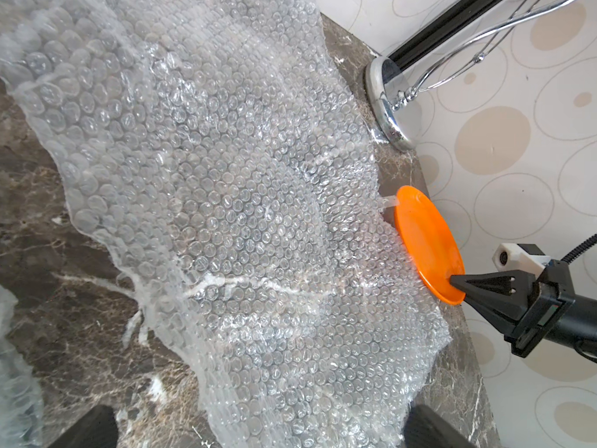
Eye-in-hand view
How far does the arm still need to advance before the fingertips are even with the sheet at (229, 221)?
The forward offset of the sheet at (229, 221) from the gripper's fingertips along the approach axis is 14.7 centimeters.
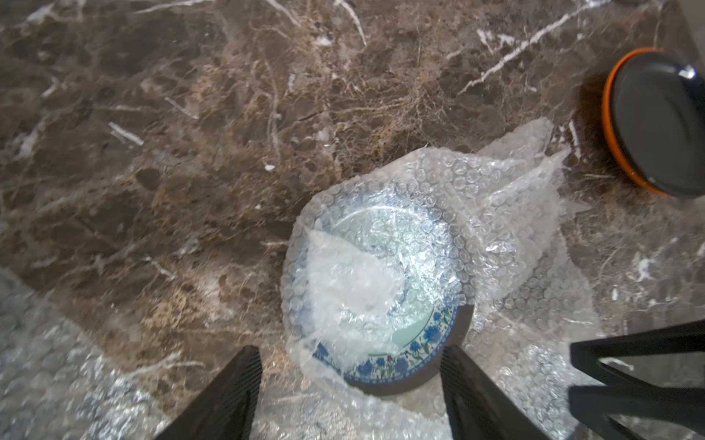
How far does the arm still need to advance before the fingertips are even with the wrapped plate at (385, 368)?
The forward offset of the wrapped plate at (385, 368) from the gripper's fingertips along the approach axis is 6.0 centimeters.
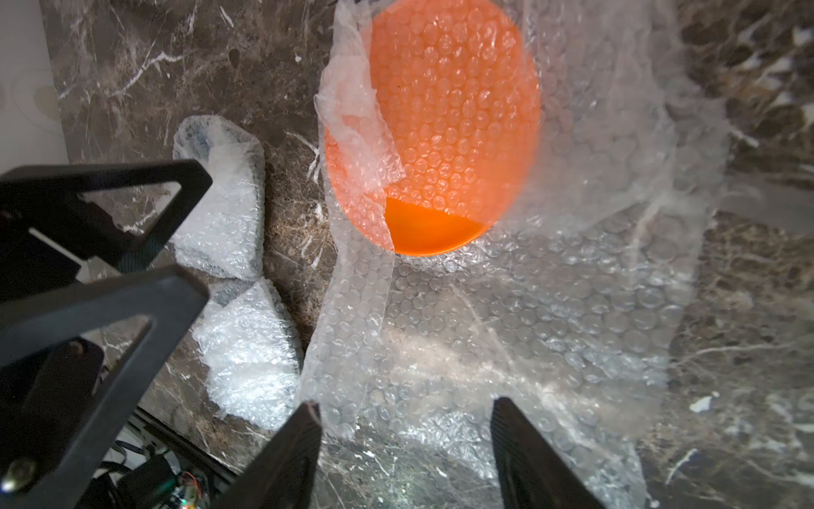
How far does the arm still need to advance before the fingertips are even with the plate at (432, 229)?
The forward offset of the plate at (432, 229) from the gripper's fingertips along the approach axis is 12.2 centimeters.
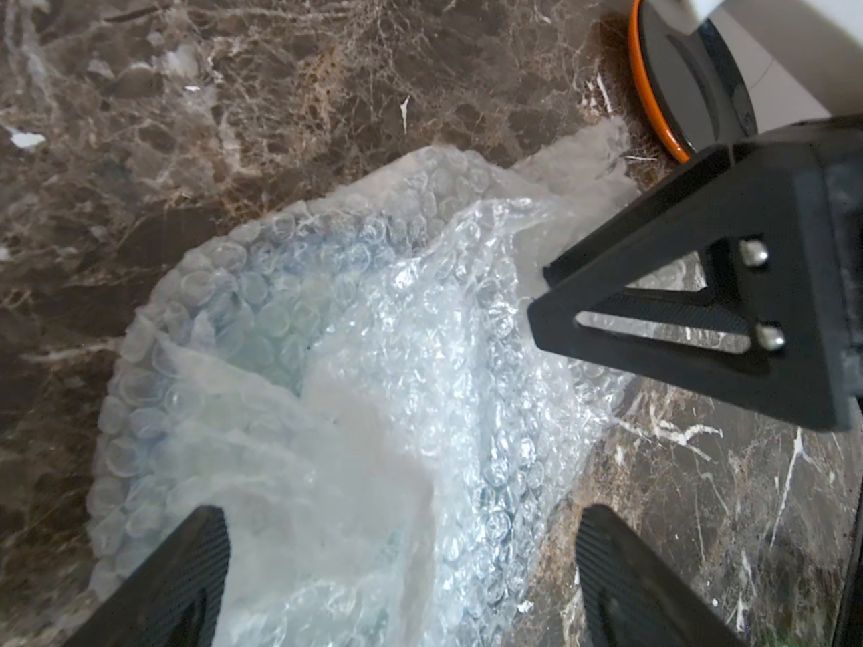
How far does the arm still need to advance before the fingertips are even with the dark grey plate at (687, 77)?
The forward offset of the dark grey plate at (687, 77) from the gripper's fingertips along the approach axis is 31.0 centimeters.
